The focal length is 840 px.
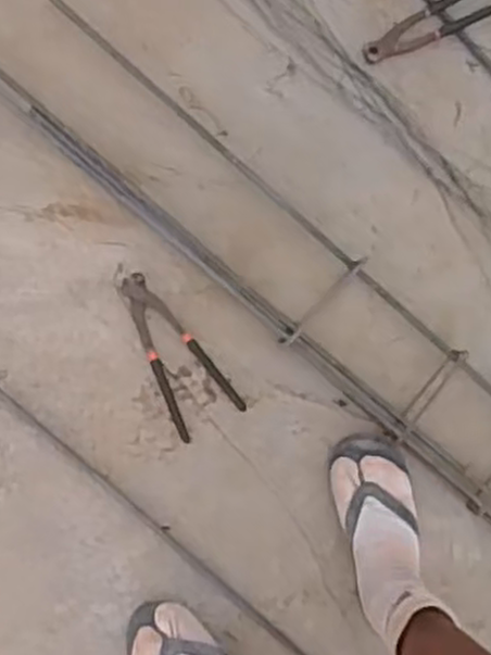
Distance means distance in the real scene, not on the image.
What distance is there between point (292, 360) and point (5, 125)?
19.01 inches

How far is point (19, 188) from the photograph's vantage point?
3.553ft

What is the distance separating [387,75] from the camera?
3.669ft

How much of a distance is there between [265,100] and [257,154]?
75 millimetres

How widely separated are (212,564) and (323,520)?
15.9 cm

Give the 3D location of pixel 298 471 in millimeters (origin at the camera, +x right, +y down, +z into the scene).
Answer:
(71, 193, 1129)

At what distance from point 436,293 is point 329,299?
157 mm

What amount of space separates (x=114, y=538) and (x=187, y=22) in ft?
2.28

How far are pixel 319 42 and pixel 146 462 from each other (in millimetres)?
607

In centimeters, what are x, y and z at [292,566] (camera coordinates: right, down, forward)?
(6.4, 32.1, 113.8)

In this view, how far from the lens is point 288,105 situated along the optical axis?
1109 mm

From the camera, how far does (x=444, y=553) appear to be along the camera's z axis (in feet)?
3.84

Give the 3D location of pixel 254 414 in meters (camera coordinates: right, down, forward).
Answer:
(0.013, 0.115, 1.122)

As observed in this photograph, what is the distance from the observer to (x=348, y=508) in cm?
111.0

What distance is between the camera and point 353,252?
1.12 meters

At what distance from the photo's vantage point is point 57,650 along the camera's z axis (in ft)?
3.70

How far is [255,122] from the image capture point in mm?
1105

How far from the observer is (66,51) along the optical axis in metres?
1.09
